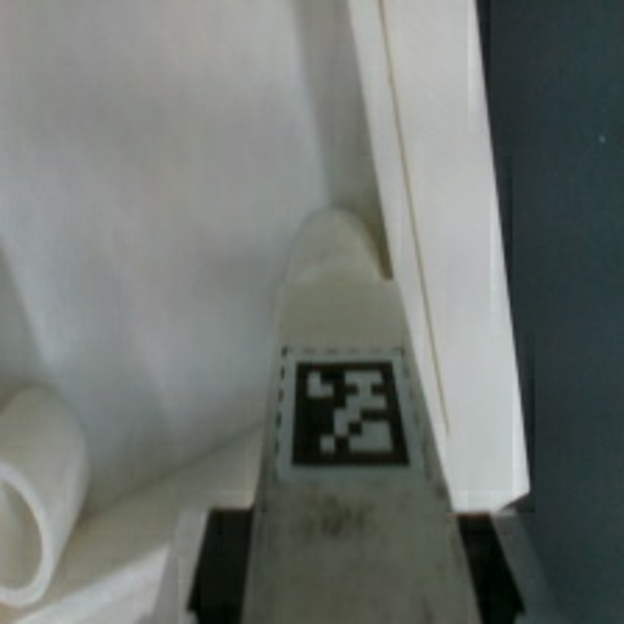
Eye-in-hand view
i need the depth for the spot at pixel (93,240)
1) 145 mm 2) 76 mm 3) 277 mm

1) 145 mm

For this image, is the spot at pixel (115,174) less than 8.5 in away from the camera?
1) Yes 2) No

1) Yes

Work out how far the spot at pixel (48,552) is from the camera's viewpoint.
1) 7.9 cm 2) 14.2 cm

2) 14.2 cm

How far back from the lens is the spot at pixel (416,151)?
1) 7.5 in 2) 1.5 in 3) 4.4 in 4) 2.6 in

3) 4.4 in

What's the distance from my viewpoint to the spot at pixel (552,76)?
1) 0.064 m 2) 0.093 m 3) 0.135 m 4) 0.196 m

3) 0.135 m

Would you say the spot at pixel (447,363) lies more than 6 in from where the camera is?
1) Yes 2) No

2) No

